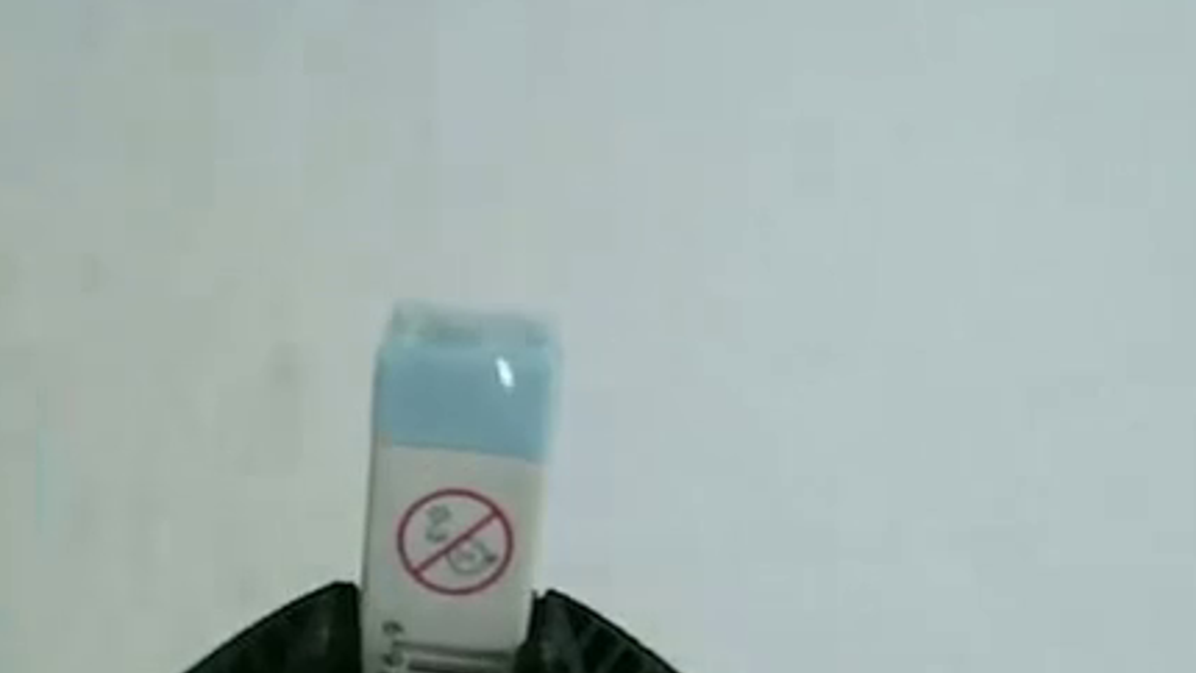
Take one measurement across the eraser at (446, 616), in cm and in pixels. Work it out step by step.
True size ≈ 1.8 cm
Endpoints: (359, 609), (528, 623)
Size in pixels = √((528 − 359)² + (623 − 609)²) = 170 px
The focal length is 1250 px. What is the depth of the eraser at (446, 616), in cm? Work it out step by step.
Distance = focal length × true size ÷ size in pixels = 1250 × 1.8 ÷ 170 = 13.2 cm
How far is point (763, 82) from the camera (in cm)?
37.2
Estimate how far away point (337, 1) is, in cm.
33.2
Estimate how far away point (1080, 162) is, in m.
0.408
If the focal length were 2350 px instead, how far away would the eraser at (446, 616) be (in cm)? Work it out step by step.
Distance = focal length × true size ÷ size in pixels = 2350 × 1.8 ÷ 170 = 24.9 cm
